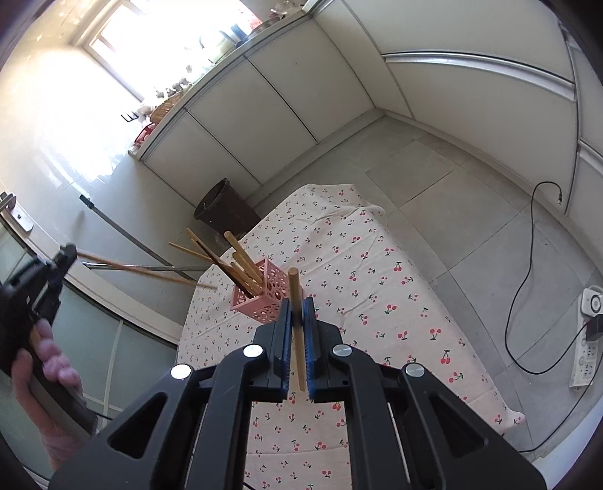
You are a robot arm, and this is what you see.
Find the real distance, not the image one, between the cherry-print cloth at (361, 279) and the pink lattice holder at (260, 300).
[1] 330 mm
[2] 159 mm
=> 2
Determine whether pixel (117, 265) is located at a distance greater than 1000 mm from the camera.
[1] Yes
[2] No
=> 2
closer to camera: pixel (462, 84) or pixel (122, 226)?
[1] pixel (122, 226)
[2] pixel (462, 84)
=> 2
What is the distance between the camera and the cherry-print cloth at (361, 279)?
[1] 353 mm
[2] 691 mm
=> 1
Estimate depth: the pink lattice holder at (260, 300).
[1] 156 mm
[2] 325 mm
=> 2
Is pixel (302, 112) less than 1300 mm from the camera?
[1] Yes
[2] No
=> 1
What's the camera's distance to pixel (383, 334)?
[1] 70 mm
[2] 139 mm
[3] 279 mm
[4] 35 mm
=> 3
